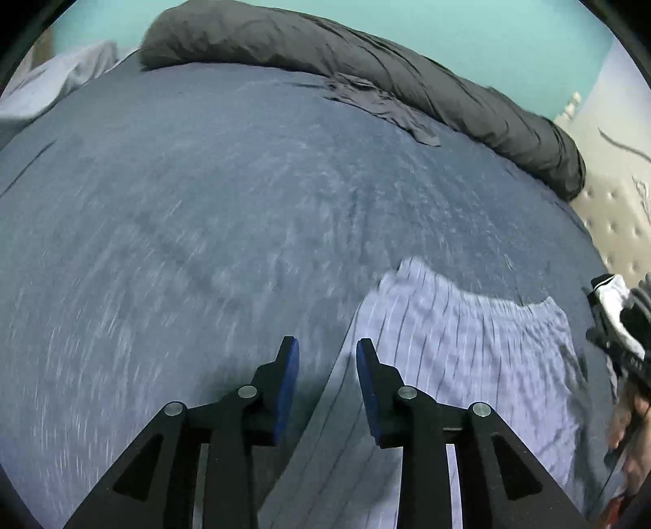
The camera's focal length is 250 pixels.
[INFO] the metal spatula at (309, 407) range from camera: No metal spatula visible.
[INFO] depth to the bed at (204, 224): 7.3 inches.
